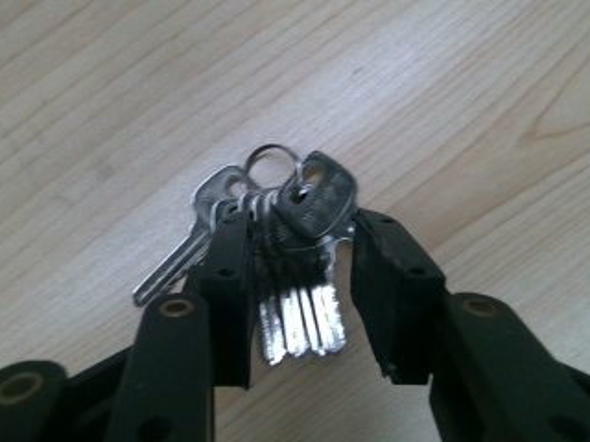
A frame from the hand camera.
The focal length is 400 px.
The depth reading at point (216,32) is 12.7 cm.
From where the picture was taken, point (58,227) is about 12.0 cm away.
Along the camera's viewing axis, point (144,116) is 12.4 cm out.
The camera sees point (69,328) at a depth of 11.9 cm.
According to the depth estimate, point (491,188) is 12.8 cm from the camera.
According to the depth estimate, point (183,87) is 12.5 cm from the camera.
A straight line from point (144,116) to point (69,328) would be 7.1 cm long.
